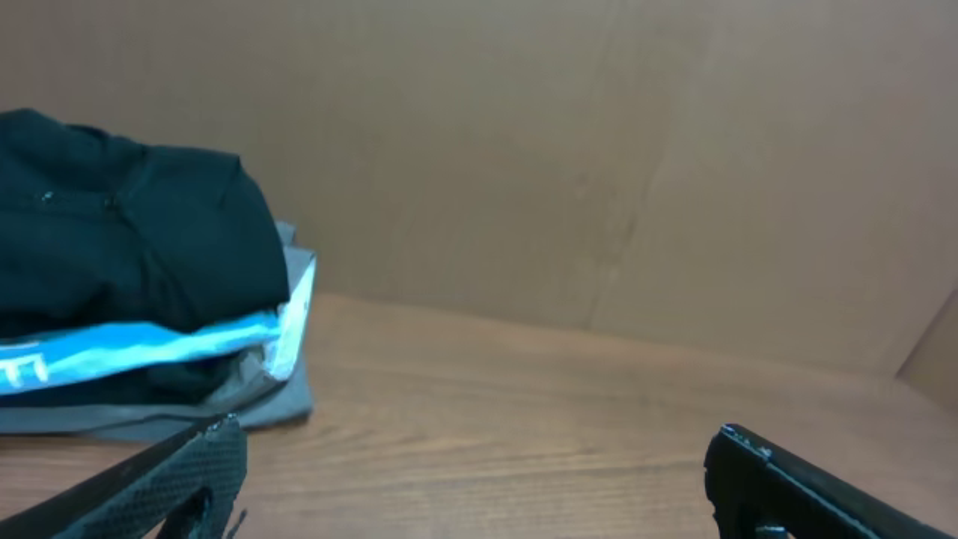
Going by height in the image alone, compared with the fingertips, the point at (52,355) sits higher.
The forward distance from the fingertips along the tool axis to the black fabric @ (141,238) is 9.8 in.
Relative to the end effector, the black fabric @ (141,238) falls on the left.
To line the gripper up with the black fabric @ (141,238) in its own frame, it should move 9.6 in left and 2.3 in down.
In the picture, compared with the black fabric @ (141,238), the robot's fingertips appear lower.
